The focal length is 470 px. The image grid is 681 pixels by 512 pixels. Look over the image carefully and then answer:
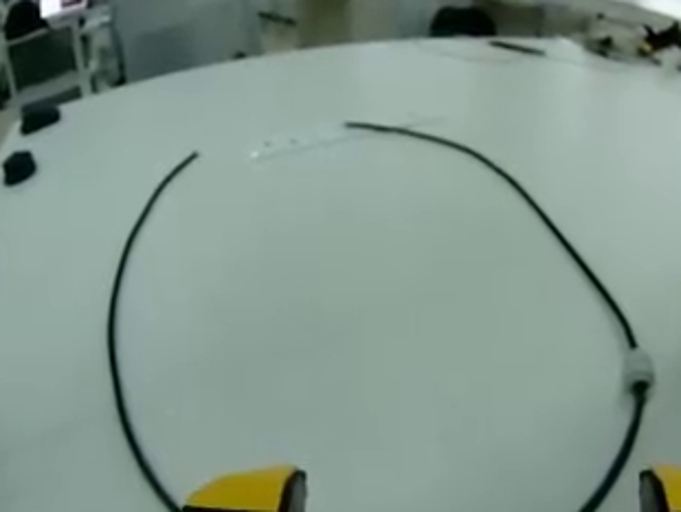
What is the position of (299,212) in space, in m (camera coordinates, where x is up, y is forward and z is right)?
(0.043, 0.464, -0.042)

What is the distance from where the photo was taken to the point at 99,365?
307 millimetres

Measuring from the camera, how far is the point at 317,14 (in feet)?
11.031

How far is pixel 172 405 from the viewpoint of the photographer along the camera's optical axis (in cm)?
28.1

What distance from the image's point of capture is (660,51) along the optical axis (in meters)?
1.291

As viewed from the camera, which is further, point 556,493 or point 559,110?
point 559,110

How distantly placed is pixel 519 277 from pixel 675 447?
0.625 ft

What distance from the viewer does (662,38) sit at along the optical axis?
1.307 m

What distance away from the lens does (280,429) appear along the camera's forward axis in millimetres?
265

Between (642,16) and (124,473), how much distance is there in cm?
280.2

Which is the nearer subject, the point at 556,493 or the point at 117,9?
the point at 556,493

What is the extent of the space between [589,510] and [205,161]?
552 mm

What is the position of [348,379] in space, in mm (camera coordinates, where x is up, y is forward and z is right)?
(-79, 293, 3)

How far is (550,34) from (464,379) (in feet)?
7.869

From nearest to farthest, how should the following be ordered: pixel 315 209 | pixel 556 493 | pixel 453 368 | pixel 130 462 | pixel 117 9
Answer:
1. pixel 556 493
2. pixel 130 462
3. pixel 453 368
4. pixel 315 209
5. pixel 117 9

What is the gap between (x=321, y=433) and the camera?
0.261 metres

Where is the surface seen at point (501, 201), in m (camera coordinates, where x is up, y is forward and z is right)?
(0.060, 0.470, 0.170)

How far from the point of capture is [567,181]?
1.669ft

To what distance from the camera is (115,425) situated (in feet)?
0.875

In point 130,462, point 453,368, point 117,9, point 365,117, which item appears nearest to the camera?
point 130,462

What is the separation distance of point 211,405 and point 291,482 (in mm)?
198

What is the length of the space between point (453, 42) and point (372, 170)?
2.978ft

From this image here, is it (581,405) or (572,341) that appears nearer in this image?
(581,405)
